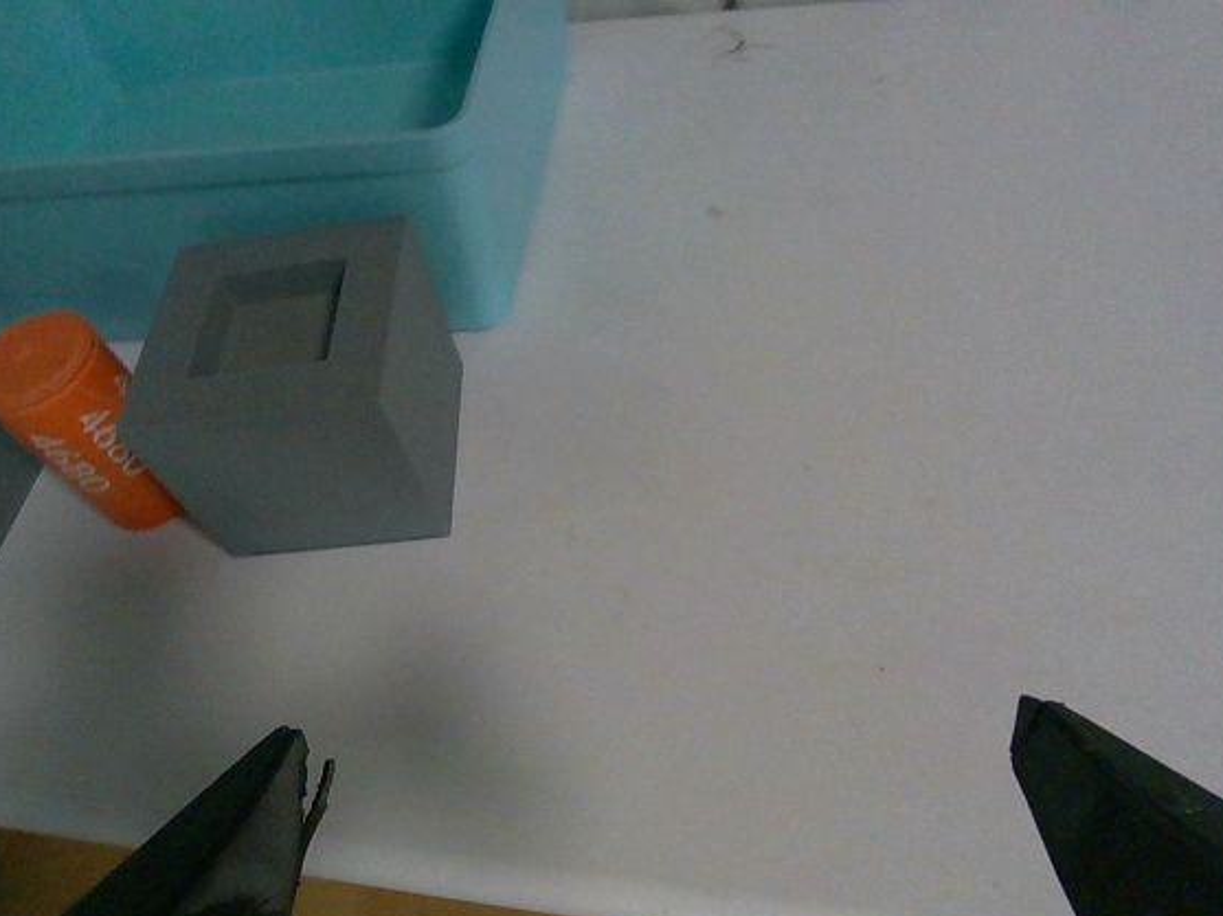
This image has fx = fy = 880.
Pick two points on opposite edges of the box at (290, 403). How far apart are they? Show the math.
True size ≈ 11.5 cm
Edges: (272, 238), (306, 548)
Apparent size = √((306 − 272)² + (548 − 238)²) = 312 px
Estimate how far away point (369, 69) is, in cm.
52.2
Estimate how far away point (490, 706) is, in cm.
30.2
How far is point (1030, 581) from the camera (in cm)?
29.6
